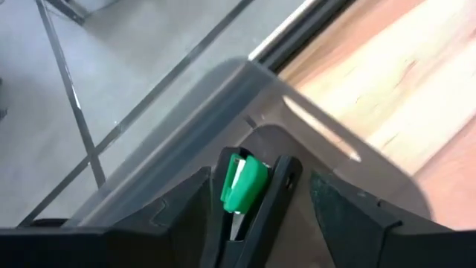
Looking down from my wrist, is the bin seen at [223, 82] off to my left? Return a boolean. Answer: True
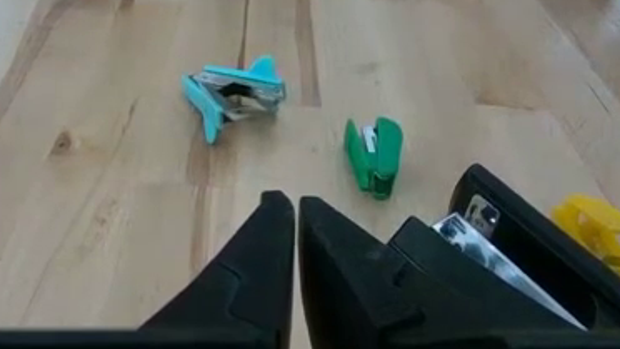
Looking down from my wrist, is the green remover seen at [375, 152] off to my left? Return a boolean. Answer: False
